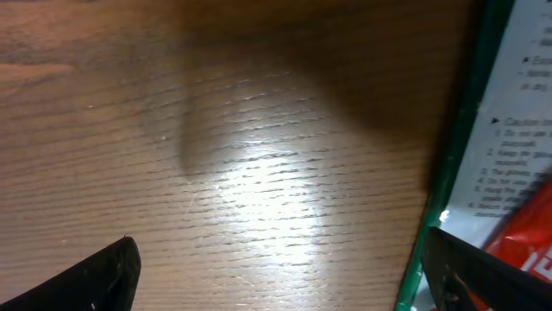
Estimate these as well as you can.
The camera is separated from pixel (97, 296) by 7 centimeters.
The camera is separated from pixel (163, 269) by 14 centimeters.
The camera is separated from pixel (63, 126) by 11 centimeters.
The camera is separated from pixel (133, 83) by 10 centimeters.
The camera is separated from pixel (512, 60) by 8 centimeters.
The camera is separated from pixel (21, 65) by 11 centimeters.
